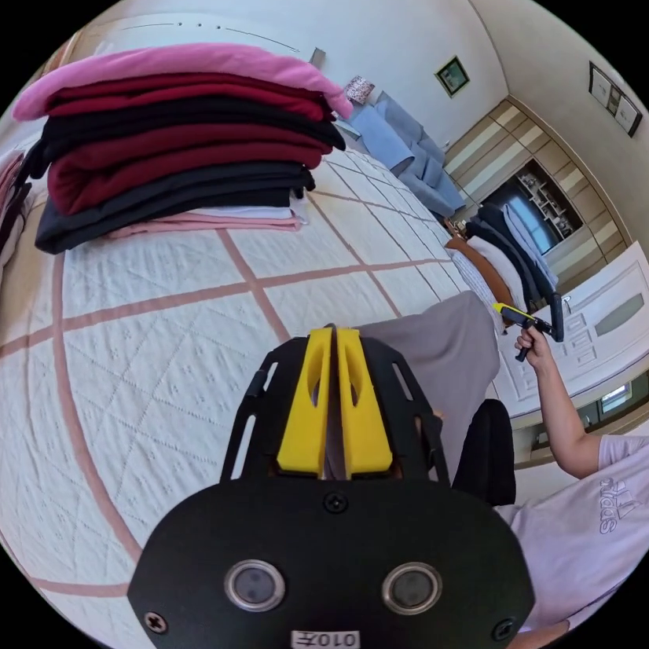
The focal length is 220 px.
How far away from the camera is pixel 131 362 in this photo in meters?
0.127

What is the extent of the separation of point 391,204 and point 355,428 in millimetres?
757

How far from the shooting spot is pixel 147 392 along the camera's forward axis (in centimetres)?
12.5

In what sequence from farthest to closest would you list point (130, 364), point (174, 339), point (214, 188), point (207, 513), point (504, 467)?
point (504, 467)
point (214, 188)
point (174, 339)
point (130, 364)
point (207, 513)

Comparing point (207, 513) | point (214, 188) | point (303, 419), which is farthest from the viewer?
point (214, 188)

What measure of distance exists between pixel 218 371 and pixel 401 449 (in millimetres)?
150

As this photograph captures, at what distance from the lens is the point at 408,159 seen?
5.123ft

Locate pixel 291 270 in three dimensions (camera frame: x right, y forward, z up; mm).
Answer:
(-40, 261, 65)

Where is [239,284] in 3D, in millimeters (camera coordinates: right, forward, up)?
(-87, 213, 42)

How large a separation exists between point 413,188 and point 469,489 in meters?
2.589

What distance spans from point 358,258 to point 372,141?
2.182 meters

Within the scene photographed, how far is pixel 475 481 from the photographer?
1.126 ft

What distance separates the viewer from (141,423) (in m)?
0.113

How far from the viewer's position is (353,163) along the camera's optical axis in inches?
27.71

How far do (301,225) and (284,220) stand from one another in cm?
4.3

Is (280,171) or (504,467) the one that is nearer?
(280,171)

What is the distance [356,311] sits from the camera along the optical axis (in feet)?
0.930

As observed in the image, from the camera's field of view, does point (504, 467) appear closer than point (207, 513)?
No

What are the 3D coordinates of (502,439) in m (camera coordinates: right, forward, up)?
(0.513, 0.450, -0.324)

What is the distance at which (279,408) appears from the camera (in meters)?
0.076

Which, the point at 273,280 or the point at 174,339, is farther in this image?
the point at 273,280

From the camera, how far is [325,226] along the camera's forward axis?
1.167 feet

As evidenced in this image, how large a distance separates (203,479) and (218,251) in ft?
0.719
